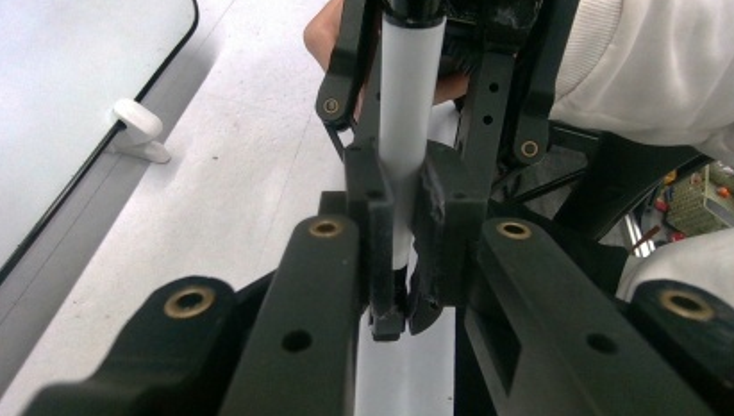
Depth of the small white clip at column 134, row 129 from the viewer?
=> Approximately 20 centimetres.
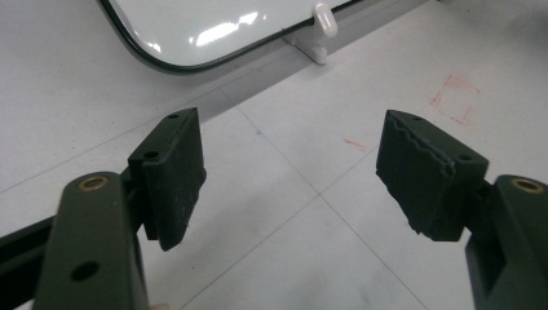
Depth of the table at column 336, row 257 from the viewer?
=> Approximately 13 centimetres.
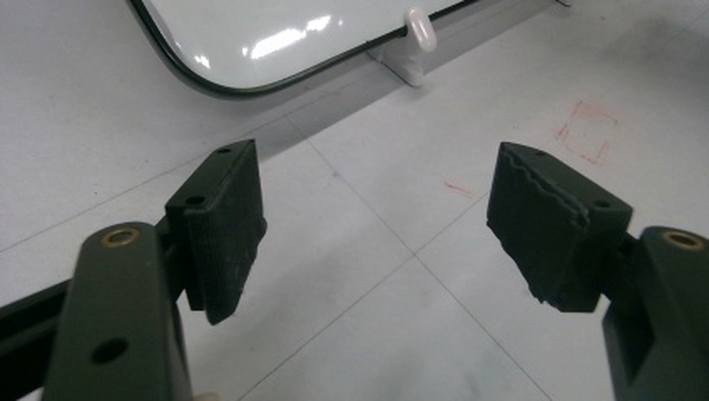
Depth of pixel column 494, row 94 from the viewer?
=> Approximately 21 centimetres.
